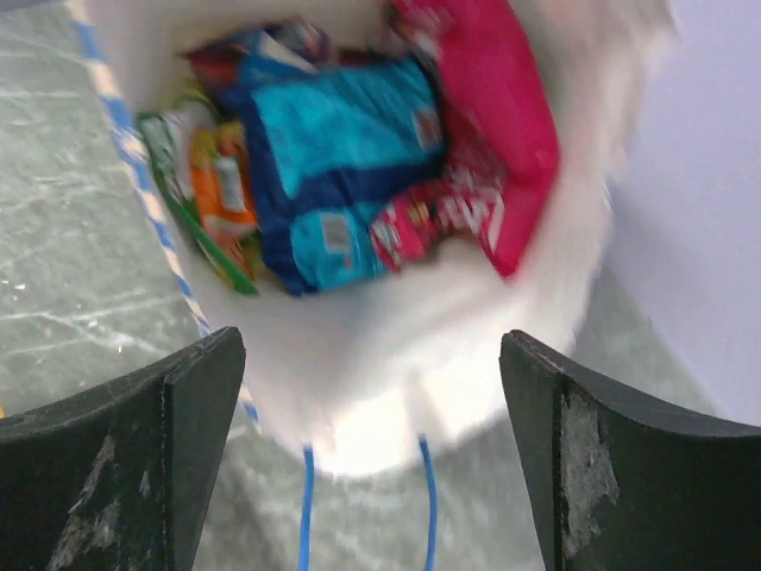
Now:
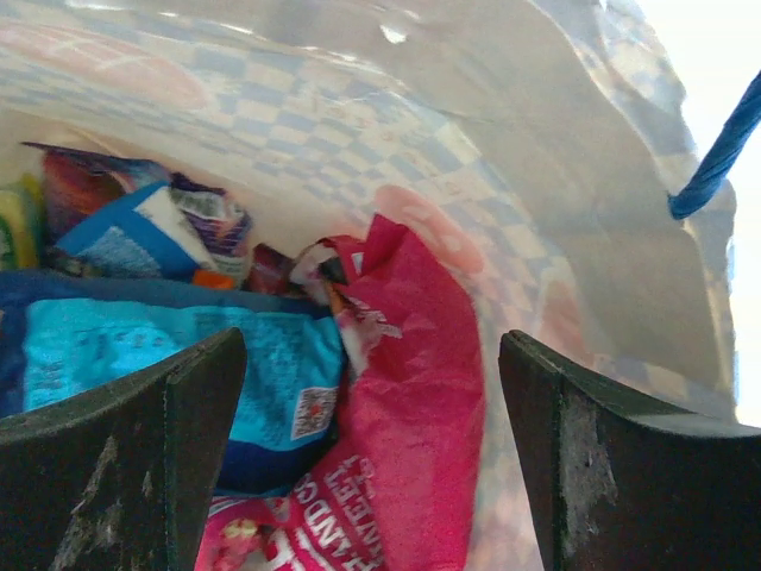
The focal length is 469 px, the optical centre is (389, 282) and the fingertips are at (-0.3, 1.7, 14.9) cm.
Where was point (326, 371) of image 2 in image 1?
[422, 96]
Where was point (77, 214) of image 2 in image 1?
[229, 81]
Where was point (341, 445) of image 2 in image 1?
[454, 140]
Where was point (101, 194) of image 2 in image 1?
[233, 62]
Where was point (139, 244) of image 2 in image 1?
[275, 75]
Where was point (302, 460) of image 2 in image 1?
[436, 161]
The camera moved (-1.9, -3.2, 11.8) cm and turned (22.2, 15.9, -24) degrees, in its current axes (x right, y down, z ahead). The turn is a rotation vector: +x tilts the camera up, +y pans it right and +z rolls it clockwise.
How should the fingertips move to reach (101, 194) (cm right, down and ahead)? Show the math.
Match in image 1: (233, 62)
Lens distortion: small
With the camera's turn undone = (233, 62) rotated by (-22.2, -15.9, 24) degrees = (174, 174)
Disparity in x = 174 − 101 = 73 px
Pixels from centre = 174 − 389 = -215 px
Depth = (focal length × move right − pixels from centre × move ahead) ÷ disparity = (469 × (-1.9) − (-215) × 11.8) ÷ 73 = (-891.1 − (-2537)) ÷ 73 = 1645.9 ÷ 73 = 22.5 cm
Right of the camera = (x − centre x) × depth ÷ focal length = (101 − 389) × 22.5 ÷ 469 = -13.8 cm
Down from the camera = (y − centre y) × depth ÷ focal length = (194 − 282) × 22.5 ÷ 469 = -4.2 cm
From the fingertips = (right, down, depth) − fingertips = (-13.8, -4.2, 22.5) − (-0.3, 1.7, 14.9) = (-13.5, -5.9, 7.6) cm
Between the fingers? no
